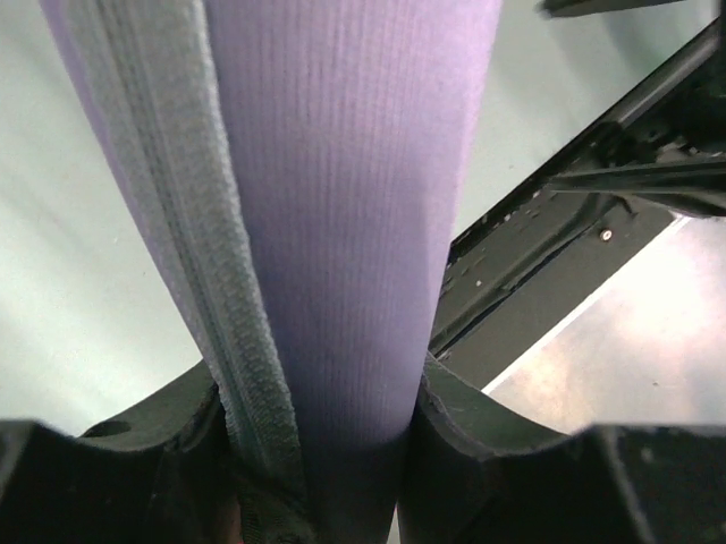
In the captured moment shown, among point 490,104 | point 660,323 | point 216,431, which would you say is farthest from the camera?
point 660,323

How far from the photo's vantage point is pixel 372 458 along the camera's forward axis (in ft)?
0.280

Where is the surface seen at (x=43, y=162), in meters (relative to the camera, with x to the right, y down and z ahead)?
(-0.218, -0.075, 0.317)

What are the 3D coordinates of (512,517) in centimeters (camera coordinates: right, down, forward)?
(1.5, 2.5, 5.1)

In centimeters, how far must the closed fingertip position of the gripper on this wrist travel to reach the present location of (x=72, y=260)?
27.4

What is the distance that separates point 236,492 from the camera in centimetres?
8.8

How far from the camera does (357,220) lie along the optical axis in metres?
0.060

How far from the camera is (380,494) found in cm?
9.4

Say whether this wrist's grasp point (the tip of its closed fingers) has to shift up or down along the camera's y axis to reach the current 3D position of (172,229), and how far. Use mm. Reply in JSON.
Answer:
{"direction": "up", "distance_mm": 24}

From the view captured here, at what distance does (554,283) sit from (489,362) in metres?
0.093

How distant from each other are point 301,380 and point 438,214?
0.031m

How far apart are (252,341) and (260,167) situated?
0.079 ft

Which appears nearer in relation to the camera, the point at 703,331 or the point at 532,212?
the point at 532,212

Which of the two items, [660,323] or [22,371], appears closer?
[22,371]

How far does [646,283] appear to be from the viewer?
495mm

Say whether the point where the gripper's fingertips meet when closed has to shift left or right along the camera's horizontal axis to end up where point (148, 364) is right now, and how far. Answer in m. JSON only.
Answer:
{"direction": "left", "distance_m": 0.156}

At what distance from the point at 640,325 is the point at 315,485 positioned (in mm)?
509

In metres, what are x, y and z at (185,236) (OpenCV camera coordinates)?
(-0.021, -0.004, 0.057)

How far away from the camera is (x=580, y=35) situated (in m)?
0.416

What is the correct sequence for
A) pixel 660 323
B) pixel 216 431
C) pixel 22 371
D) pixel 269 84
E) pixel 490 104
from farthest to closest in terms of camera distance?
pixel 660 323 → pixel 490 104 → pixel 22 371 → pixel 216 431 → pixel 269 84

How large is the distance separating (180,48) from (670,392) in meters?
0.622

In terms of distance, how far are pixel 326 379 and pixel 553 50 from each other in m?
0.426

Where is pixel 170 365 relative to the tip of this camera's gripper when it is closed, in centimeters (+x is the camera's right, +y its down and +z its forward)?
(-14.0, 5.5, 22.6)

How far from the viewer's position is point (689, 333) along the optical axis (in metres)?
0.528

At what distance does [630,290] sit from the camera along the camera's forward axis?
49.1cm

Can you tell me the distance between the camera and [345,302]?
2.56 inches

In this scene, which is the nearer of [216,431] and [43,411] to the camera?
[216,431]
